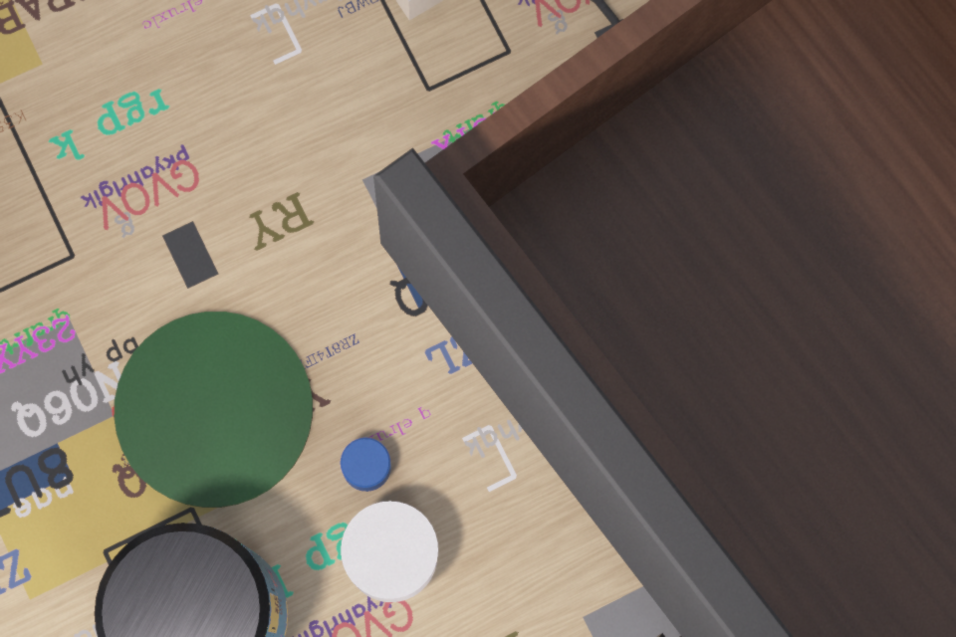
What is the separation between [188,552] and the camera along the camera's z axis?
76.2cm

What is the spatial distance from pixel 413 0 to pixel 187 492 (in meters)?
0.268

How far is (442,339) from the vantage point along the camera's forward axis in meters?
0.894

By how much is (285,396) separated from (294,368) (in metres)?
0.014

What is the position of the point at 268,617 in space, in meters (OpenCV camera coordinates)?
(-0.089, 0.127, 0.761)

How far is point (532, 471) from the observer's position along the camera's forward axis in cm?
88.3

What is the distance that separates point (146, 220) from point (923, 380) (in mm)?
497

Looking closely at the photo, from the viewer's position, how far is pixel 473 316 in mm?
443

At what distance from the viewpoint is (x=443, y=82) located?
920 mm

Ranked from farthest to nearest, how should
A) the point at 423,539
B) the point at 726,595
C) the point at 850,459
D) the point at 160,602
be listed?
the point at 423,539
the point at 160,602
the point at 850,459
the point at 726,595

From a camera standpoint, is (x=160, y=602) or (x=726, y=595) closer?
(x=726, y=595)

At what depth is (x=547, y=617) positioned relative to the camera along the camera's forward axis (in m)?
0.870

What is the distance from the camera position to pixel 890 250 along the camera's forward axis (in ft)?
1.675

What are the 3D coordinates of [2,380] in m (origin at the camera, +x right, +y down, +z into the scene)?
(-0.234, 0.031, 0.884)

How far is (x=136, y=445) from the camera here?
87.6 centimetres

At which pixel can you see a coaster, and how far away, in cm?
(213, 409), 88.0 cm

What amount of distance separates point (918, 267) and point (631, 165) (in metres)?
0.086

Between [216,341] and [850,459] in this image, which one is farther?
[216,341]
